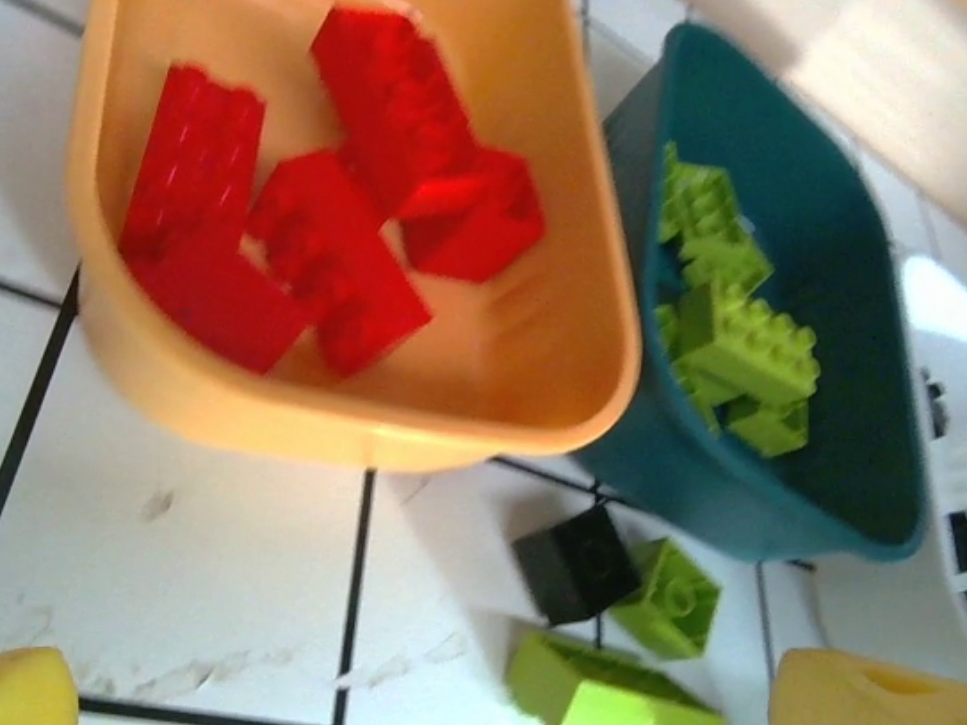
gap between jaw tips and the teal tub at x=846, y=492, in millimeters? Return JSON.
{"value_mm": 285}

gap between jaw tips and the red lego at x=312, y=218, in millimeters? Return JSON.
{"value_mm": 155}

